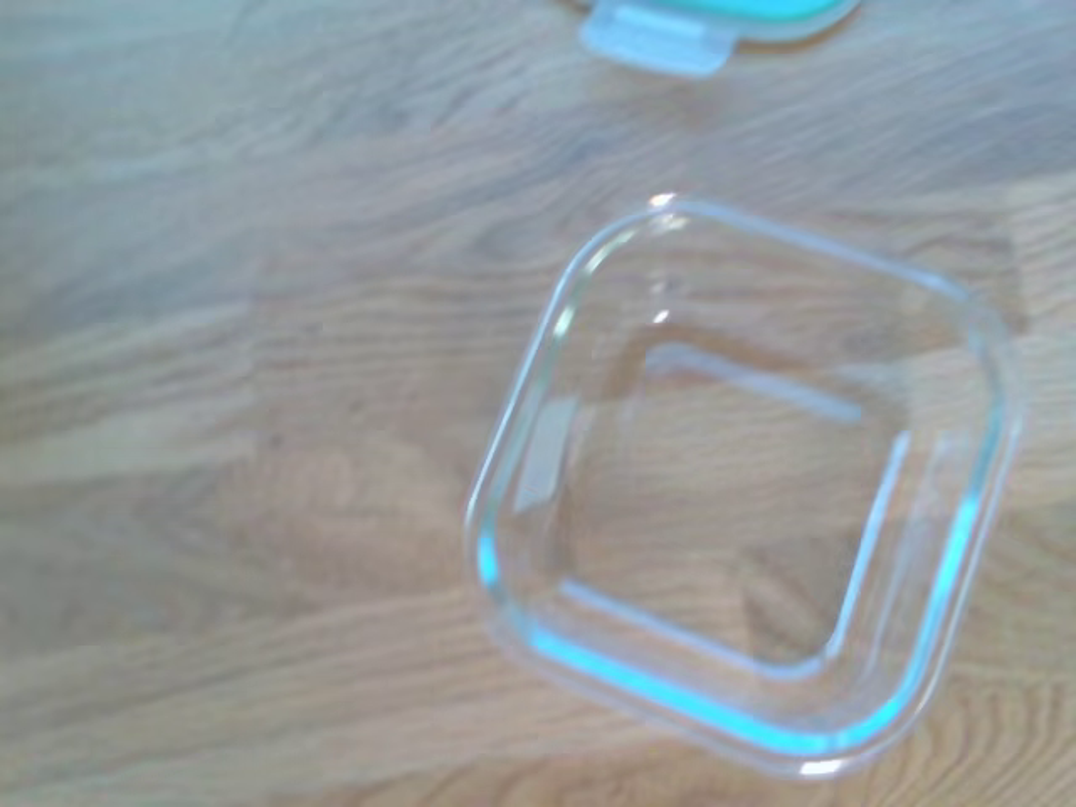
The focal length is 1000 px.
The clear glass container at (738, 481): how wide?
Around 6 inches.
